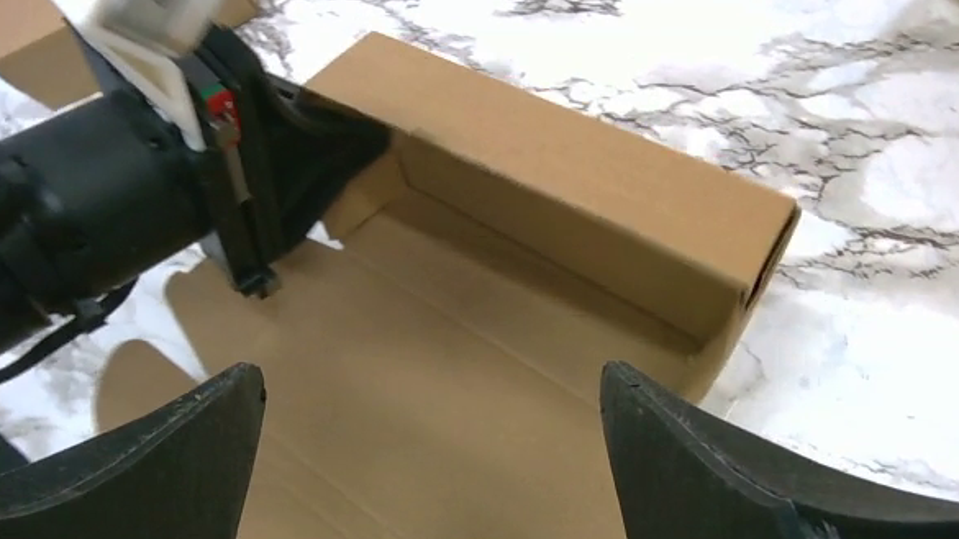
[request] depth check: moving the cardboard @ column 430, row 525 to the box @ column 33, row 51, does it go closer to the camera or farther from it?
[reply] farther
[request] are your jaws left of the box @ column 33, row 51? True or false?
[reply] false
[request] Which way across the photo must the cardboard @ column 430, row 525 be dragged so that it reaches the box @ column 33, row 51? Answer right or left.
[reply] left
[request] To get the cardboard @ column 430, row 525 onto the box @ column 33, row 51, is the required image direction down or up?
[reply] up
